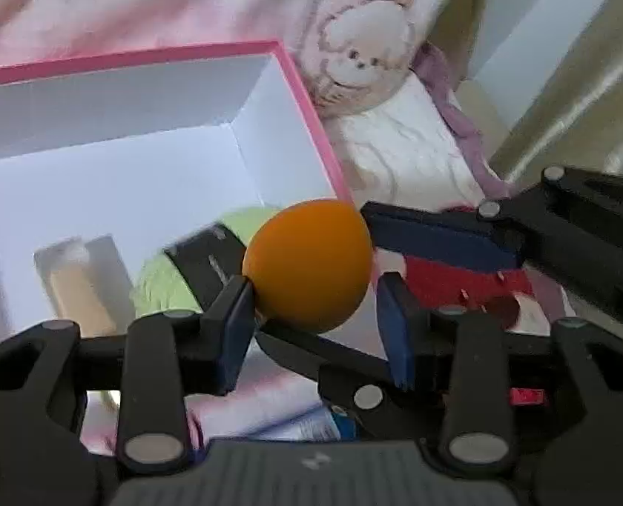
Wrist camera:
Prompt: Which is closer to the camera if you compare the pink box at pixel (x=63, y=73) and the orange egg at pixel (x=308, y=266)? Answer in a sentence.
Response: Out of the pink box at pixel (x=63, y=73) and the orange egg at pixel (x=308, y=266), closest to the camera is the orange egg.

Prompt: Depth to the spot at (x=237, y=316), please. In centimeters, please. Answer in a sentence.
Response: From the lens, the spot at (x=237, y=316) is about 12.8 centimetres away.

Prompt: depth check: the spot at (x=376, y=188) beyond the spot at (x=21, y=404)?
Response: yes

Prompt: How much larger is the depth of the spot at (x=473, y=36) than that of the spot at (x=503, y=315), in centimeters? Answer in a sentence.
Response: Relative to the camera, the spot at (x=473, y=36) is deeper than the spot at (x=503, y=315) by 30.7 centimetres.

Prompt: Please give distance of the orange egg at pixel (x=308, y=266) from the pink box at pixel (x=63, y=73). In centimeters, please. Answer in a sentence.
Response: Taking depth into account, the orange egg at pixel (x=308, y=266) and the pink box at pixel (x=63, y=73) are 22.1 centimetres apart.

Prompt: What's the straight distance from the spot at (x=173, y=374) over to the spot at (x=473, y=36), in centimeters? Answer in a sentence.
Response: The spot at (x=173, y=374) and the spot at (x=473, y=36) sit about 81.3 centimetres from each other.

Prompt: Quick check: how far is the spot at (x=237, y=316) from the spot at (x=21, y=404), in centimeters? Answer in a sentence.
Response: The actual distance between the spot at (x=237, y=316) and the spot at (x=21, y=404) is close to 6.5 centimetres.

